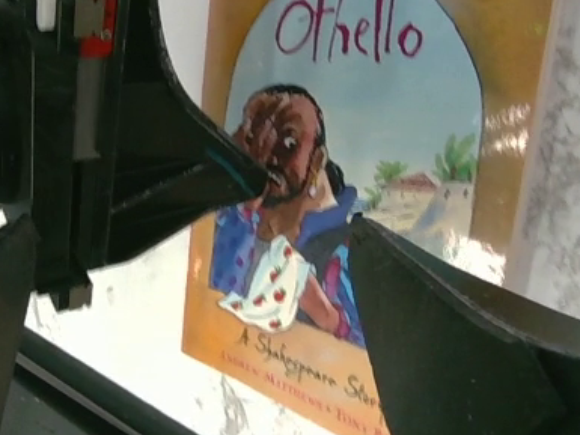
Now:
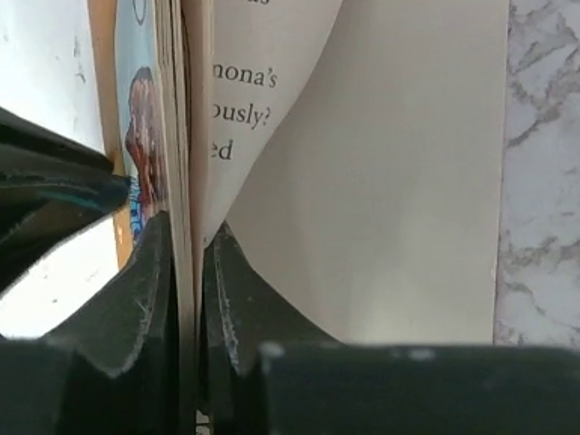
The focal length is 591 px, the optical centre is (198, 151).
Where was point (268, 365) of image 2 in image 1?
on the gripper
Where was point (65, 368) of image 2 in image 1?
on the gripper
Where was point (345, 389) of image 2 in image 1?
on the gripper
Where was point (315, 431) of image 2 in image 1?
on the gripper
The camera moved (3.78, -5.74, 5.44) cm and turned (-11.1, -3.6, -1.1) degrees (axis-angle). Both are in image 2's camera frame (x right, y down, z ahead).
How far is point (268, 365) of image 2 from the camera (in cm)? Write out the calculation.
In image 1: it moves with the camera, so can't triangulate
Depth ≈ 4.0 cm
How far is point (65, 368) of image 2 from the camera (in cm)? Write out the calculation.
In image 1: it moves with the camera, so can't triangulate
Depth ≈ 4.0 cm
